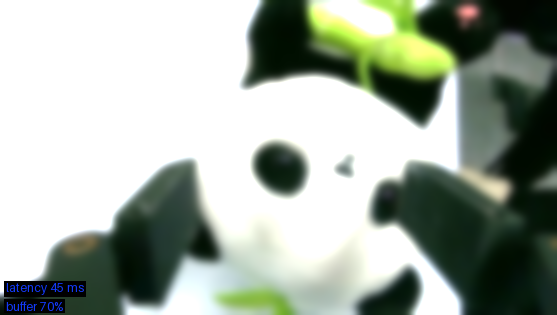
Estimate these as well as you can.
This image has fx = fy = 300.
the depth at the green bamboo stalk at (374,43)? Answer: The green bamboo stalk at (374,43) sits about 5.9 inches away.
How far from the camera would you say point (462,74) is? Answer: Roughly 52.6 inches from the viewpoint.
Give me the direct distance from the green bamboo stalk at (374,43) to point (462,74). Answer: The distance is about 56.8 inches.
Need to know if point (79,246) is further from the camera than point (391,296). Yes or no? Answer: no
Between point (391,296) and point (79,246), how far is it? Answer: Around 5.2 inches.
